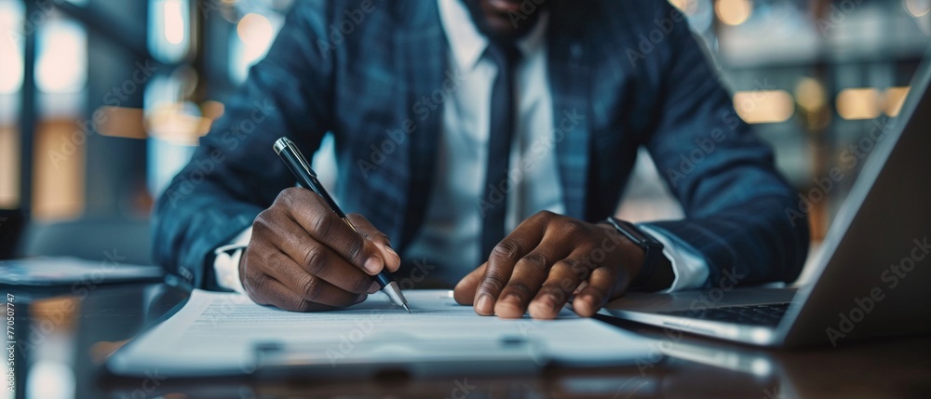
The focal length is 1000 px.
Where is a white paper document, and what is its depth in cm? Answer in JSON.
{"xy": [364, 339], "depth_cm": 47.3}
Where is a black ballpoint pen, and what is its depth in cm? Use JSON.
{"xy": [317, 186], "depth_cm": 62.9}
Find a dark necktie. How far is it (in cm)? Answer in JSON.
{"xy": [499, 145], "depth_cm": 103.5}
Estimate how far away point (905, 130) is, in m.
0.426
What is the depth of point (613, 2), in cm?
114.2
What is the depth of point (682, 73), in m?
1.117
